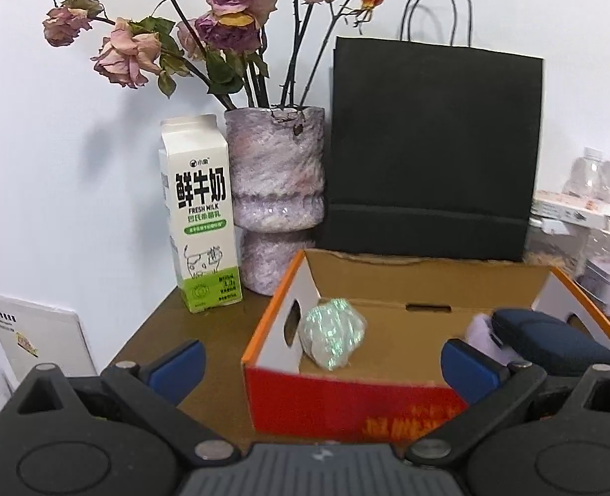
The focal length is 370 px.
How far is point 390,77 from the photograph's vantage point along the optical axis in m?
0.384

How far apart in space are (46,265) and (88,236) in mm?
178

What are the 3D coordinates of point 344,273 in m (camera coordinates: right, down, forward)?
(0.048, 0.031, 0.454)

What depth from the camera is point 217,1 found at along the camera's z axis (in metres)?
0.281

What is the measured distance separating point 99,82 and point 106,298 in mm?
428

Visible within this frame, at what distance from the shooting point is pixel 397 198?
427 mm

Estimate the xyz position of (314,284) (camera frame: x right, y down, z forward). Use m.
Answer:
(0.012, 0.046, 0.467)

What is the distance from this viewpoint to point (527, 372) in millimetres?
84

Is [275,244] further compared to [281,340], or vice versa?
[275,244]

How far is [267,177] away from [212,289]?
0.508 feet

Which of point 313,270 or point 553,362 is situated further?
point 313,270

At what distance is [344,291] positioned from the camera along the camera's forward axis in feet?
1.520

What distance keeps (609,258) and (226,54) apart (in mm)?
619

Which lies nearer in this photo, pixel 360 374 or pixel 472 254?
pixel 360 374

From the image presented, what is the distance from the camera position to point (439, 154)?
1.315 feet

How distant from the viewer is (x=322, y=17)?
1.498 ft

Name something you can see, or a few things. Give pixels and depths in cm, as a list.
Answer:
- milk carton [202,218]: 41.8 cm

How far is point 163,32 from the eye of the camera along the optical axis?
14.58 inches
